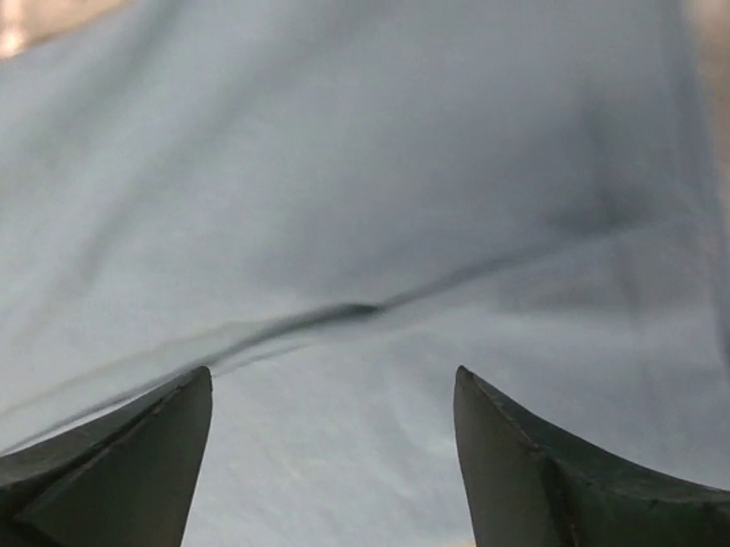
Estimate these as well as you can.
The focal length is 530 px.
### Is the cloth located at (333, 202) on the gripper's line, within 3 centimetres?
yes

### After a 12 centimetres push forward along its pointing axis, is the end effector still shy of the cloth located at (333, 202)?
no

